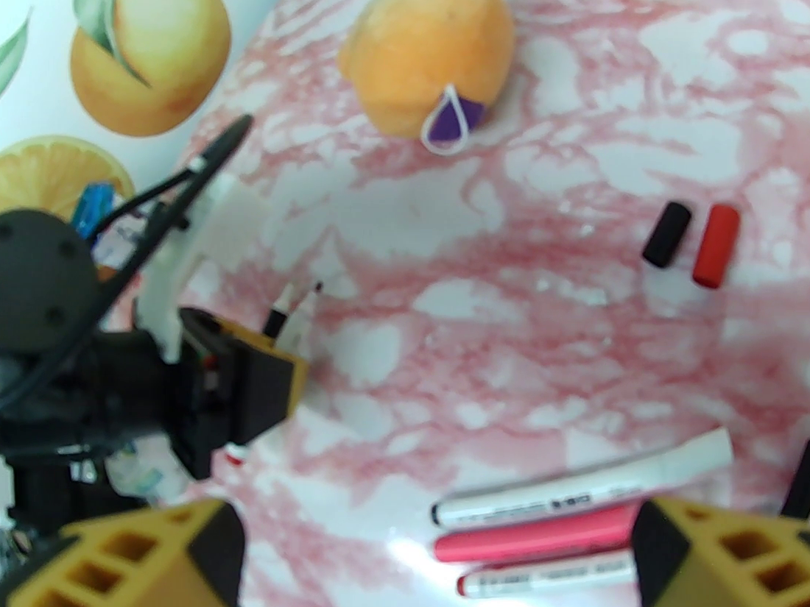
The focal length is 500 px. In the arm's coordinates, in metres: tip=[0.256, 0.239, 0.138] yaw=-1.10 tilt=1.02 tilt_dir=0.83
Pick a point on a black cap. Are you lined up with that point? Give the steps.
Black cap: pixel (668, 233)
Where the gripper would land if lowered vertically: (590, 518)
Gap right in the picture ≈ 0.054 m
Gap up in the picture ≈ 0.122 m
Picture right, in the arm's axes = (cos(yaw), sin(yaw)) = (cos(-1.10), sin(-1.10)) = (0.454, -0.891)
Picture up, in the arm's axes = (-sin(yaw), cos(yaw)) = (0.891, 0.454)
Move = gap right × picture right + gap up × picture up = 0.054 × (0.454, -0.891) + 0.122 × (0.891, 0.454) = (0.133, 0.007) m
New position = tip + move = (0.256, 0.239) + (0.133, 0.007) = (0.389, 0.246) m
Length of the move = √(0.133² + 0.007²) = 0.133 m
Lined up (within 0.02 m)? 0.133 ≥ 0.02, so no
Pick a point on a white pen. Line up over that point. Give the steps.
White pen: pixel (579, 493)
Where the gripper would land if lowered vertically: (590, 518)
Gap right in the picture ≈ -0.004 m
Gap up in the picture ≈ 0.012 m
Picture right, in the arm's axes = (cos(yaw), sin(yaw)) = (cos(-1.10), sin(-1.10)) = (0.454, -0.891)
Picture up, in the arm's axes = (-sin(yaw), cos(yaw)) = (0.891, 0.454)
Move = gap right × picture right + gap up × picture up = -0.004 × (0.454, -0.891) + 0.012 × (0.891, 0.454) = (0.009, 0.009) m
New position = tip + move = (0.256, 0.239) + (0.009, 0.009) = (0.265, 0.248) m
Length of the move = √(0.009² + 0.009²) = 0.013 m
Already lined up (within 0.02 m)? 0.013 < 0.02, so yes
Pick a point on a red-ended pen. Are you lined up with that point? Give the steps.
Red-ended pen: pixel (548, 577)
Where the gripper would land if lowered vertically: (590, 518)
Gap right in the picture ≈ -0.019 m
Gap up in the picture ≈ -0.025 m
Picture right, in the arm's axes = (cos(yaw), sin(yaw)) = (cos(-1.10), sin(-1.10)) = (0.454, -0.891)
Picture up, in the arm's axes = (-sin(yaw), cos(yaw)) = (0.891, 0.454)
Move = gap right × picture right + gap up × picture up = -0.019 × (0.454, -0.891) + (-0.025) × (0.891, 0.454) = (-0.031, 0.006) m
New position = tip + move = (0.256, 0.239) + (-0.031, 0.006) = (0.225, 0.245) m
Length of the move = √((-0.031)² + 0.006²) = 0.032 m
Lined up (within 0.02 m)? 0.032 ≥ 0.02, so no
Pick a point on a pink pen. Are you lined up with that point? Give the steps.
Pink pen: pixel (534, 536)
Where the gripper would land if lowered vertically: (590, 518)
Gap right in the picture ≈ -0.026 m
Gap up in the picture ≈ -0.006 m
Picture right, in the arm's axes = (cos(yaw), sin(yaw)) = (cos(-1.10), sin(-1.10)) = (0.454, -0.891)
Picture up, in the arm's axes = (-sin(yaw), cos(yaw)) = (0.891, 0.454)
Move = gap right × picture right + gap up × picture up = -0.026 × (0.454, -0.891) + (-0.006) × (0.891, 0.454) = (-0.017, 0.020) m
New position = tip + move = (0.256, 0.239) + (-0.017, 0.020) = (0.239, 0.259) m
Length of the move = √((-0.017)² + 0.020²) = 0.026 m
Lined up (within 0.02 m)? 0.026 ≥ 0.02, so no
